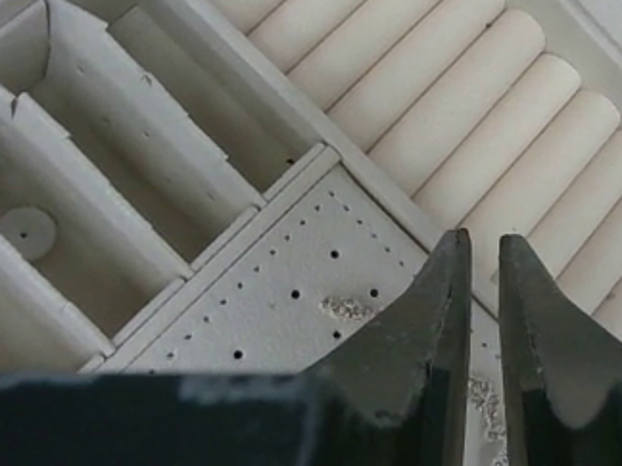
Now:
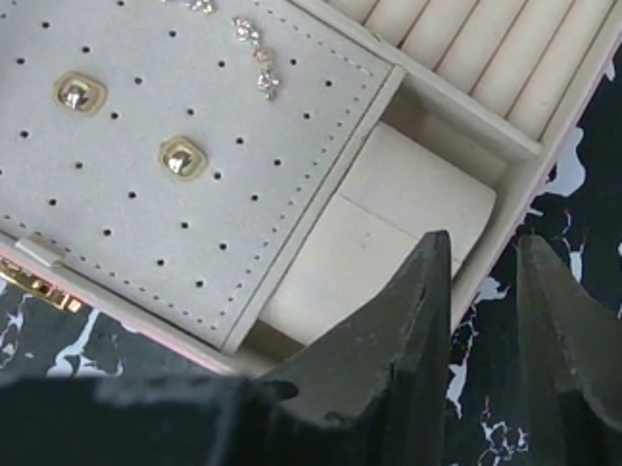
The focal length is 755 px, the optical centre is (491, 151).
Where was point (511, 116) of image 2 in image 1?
out of view
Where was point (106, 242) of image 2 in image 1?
out of view
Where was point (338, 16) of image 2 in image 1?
hidden
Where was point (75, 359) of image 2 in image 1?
out of view
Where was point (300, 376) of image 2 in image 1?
on the gripper
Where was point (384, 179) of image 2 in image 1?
out of view
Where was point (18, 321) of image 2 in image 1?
out of view
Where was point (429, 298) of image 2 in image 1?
on the gripper
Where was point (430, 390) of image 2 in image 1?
on the gripper
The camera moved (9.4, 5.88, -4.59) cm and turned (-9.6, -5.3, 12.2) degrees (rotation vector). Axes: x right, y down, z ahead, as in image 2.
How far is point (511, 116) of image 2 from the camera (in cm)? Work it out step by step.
Match in image 1: out of view, so can't triangulate
Depth by eye ≈ 24.4 cm
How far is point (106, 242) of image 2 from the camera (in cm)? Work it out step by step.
Match in image 1: out of view, so can't triangulate
Depth by eye ≈ 20.6 cm
